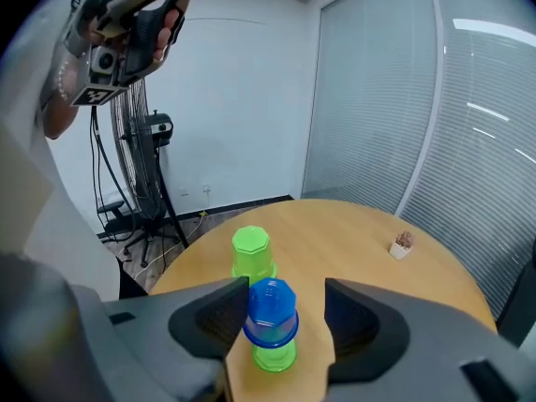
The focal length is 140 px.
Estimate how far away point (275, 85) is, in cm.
114.7
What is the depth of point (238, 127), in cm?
128.4
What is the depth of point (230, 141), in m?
1.33
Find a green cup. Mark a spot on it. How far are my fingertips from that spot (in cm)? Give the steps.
Where the fingertips would meet: pixel (275, 274), depth ≈ 10.7 cm
Green cup: pixel (252, 256), depth ≈ 16.6 cm
Ahead = object depth − fingertip depth = 16.6 − 10.7 = 5.9 cm
Right of the fingertips ≈ -3.2 cm
Down from the fingertips ≈ 0.6 cm
Total distance = √(ahead² + right² + down²) = √(5.9² + (-3.2)² + 0.6²) = 6.7 cm
